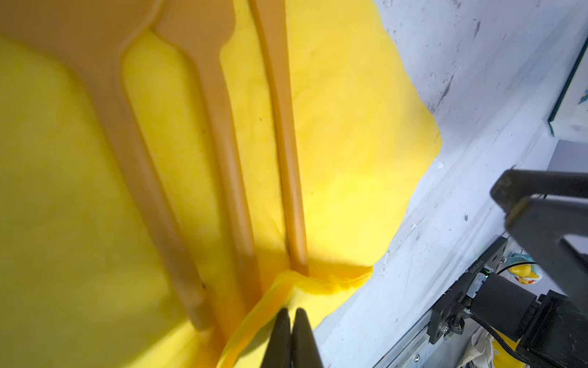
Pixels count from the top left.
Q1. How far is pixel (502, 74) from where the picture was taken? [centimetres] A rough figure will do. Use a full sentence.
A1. Pixel (502, 74) appears at a camera distance of 19 centimetres.

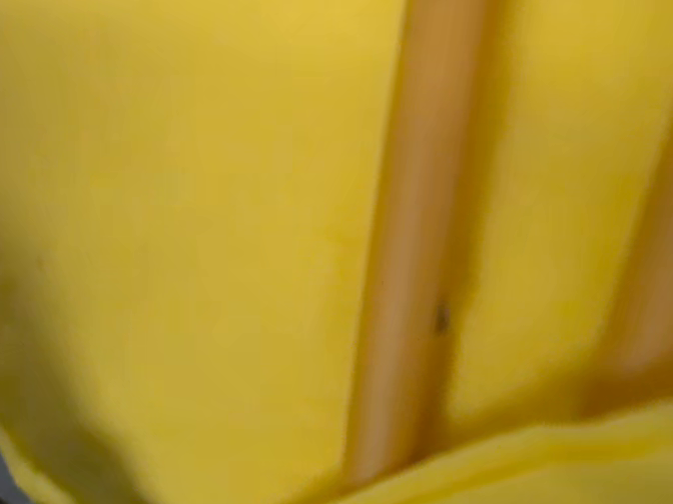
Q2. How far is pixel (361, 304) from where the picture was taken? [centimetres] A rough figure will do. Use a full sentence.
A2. Pixel (361, 304) appears at a camera distance of 8 centimetres.

